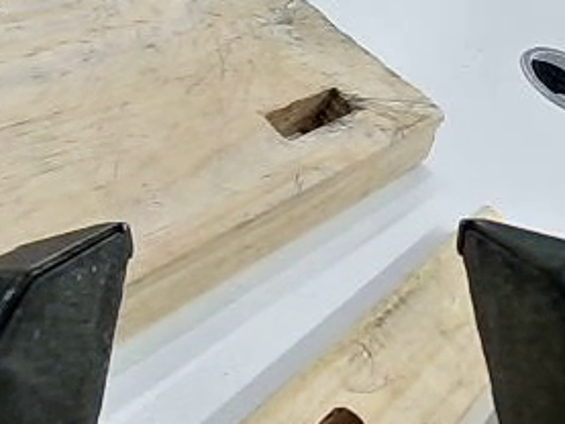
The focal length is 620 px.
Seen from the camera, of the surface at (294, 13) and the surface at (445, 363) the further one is the surface at (294, 13).
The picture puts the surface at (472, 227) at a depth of 4 inches.
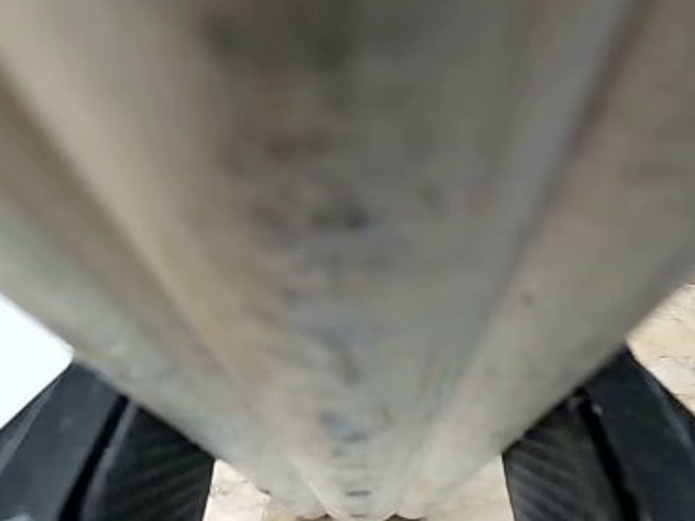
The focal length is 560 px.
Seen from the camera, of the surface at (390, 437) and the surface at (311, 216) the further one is the surface at (390, 437).
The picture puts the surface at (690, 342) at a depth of 5 inches.
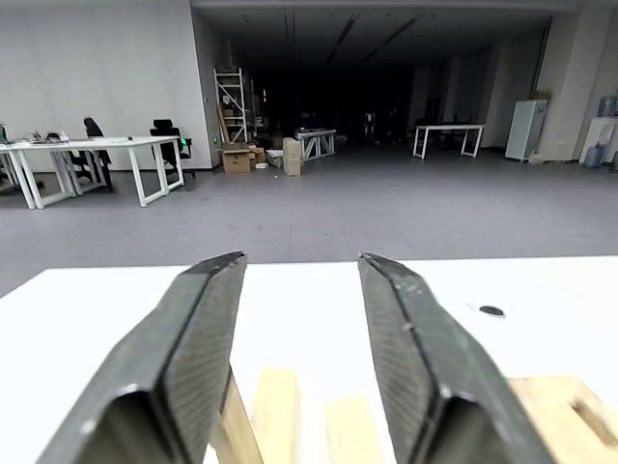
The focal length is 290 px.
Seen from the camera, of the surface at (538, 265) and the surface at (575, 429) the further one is the surface at (538, 265).
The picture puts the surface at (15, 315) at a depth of 15 inches.
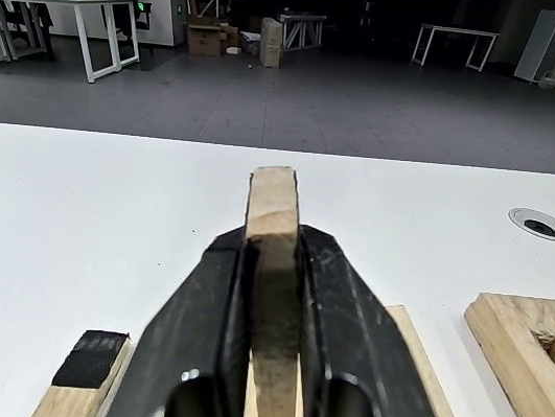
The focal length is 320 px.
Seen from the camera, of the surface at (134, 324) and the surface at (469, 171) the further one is the surface at (469, 171).
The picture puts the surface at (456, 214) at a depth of 13 inches.
